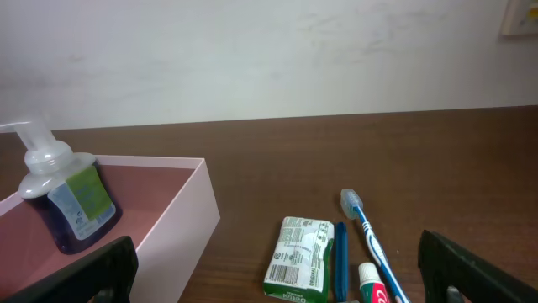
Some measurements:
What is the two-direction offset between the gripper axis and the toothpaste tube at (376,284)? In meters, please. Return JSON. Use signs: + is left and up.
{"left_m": -0.092, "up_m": -0.127}
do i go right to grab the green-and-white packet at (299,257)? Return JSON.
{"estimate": true}
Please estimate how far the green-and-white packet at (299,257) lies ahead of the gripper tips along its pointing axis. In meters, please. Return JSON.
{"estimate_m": 0.118}
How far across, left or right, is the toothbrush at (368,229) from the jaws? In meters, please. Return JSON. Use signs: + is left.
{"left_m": -0.109}
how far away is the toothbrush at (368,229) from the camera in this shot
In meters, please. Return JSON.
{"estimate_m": 0.293}
